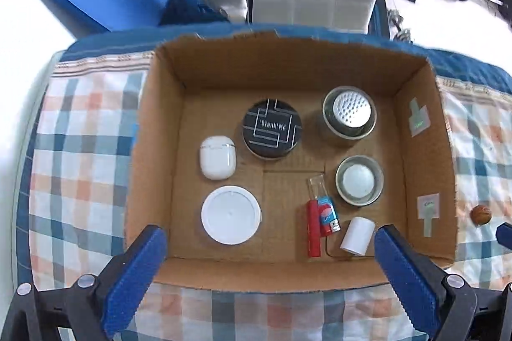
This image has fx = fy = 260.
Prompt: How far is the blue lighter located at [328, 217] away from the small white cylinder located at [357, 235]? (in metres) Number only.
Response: 0.043

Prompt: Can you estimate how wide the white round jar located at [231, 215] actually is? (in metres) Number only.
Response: 0.066

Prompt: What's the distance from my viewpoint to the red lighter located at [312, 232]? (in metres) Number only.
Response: 0.295

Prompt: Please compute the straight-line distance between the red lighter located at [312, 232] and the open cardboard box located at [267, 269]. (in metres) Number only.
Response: 0.072

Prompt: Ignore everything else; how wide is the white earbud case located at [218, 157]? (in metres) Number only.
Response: 0.045

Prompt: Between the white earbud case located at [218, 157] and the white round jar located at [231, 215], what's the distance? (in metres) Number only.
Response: 0.073

